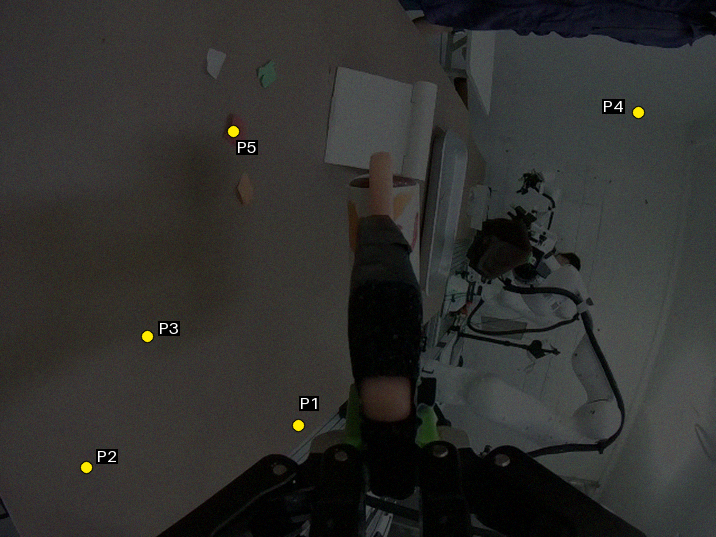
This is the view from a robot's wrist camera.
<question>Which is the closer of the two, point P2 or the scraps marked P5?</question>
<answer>point P2</answer>
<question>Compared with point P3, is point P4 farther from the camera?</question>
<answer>Yes.</answer>
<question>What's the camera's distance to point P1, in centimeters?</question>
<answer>46.3</answer>
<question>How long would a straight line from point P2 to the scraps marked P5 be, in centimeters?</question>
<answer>24.8</answer>
